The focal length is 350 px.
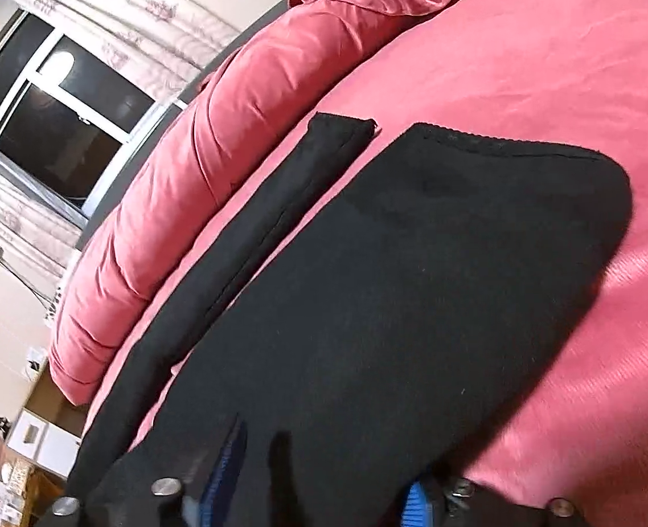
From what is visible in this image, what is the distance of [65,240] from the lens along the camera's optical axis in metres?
1.595

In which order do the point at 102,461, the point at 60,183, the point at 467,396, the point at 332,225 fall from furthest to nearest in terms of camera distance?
1. the point at 60,183
2. the point at 102,461
3. the point at 332,225
4. the point at 467,396

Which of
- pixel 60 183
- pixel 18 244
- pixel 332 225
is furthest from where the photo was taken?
pixel 60 183

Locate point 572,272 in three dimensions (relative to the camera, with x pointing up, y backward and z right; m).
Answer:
(0.001, -0.084, 0.073)

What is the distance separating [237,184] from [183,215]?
4.40 inches

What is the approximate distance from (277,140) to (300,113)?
0.065 metres

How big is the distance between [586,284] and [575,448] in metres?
0.046

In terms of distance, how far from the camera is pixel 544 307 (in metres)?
0.083

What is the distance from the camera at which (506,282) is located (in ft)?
0.310

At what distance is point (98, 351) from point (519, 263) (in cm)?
82.5

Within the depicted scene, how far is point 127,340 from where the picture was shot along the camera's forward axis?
63.7cm

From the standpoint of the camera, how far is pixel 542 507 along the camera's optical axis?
57 millimetres

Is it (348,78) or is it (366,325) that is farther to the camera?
(348,78)

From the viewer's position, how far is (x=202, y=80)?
5.187ft

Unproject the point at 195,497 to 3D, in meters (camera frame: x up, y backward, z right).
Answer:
(-0.050, -0.060, -0.028)

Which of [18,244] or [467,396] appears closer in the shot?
[467,396]

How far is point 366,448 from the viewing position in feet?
0.295

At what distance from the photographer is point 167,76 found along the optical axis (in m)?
1.548

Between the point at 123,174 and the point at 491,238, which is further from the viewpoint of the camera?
the point at 123,174

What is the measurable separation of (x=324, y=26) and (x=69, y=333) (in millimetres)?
821

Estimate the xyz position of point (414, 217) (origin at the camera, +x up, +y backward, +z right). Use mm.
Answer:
(20, -143, 37)

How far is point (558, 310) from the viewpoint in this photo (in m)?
0.081

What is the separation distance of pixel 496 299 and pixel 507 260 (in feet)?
0.048
